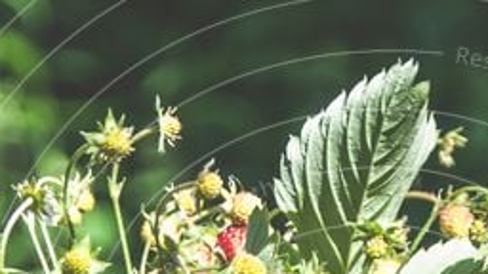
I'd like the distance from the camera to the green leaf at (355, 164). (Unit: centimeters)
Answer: approx. 61.2 cm
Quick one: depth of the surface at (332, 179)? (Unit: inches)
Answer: approx. 24.1 in
